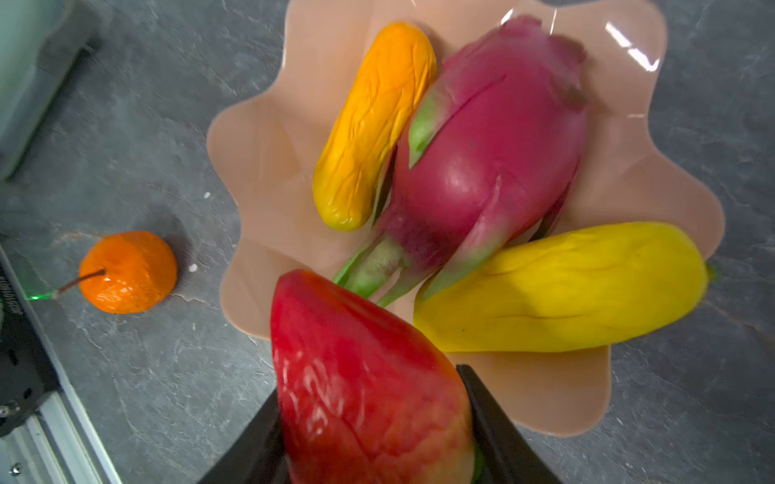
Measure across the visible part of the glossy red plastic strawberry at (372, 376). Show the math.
Real size ≈ 4.9 cm
Endpoints: (277, 376), (459, 376)
Size in pixels = 459 - 277 = 182 px
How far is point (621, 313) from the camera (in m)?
0.11
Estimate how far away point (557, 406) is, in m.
0.12
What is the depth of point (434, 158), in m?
0.12
